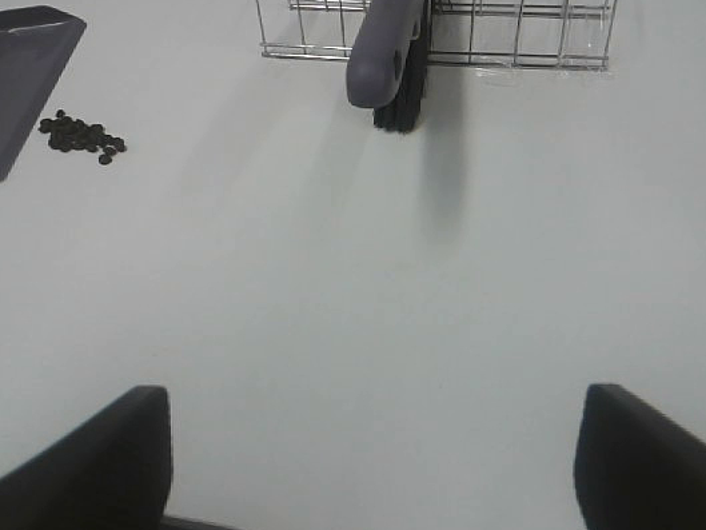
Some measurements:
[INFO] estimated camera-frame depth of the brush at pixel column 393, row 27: 0.366 metres
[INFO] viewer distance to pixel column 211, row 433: 0.378 metres
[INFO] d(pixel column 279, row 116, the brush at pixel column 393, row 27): 0.200 metres
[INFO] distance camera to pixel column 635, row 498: 0.098 metres
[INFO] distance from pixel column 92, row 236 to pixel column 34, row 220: 0.051 metres
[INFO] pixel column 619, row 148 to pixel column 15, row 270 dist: 0.438 metres
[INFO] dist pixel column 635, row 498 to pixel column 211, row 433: 0.310 metres
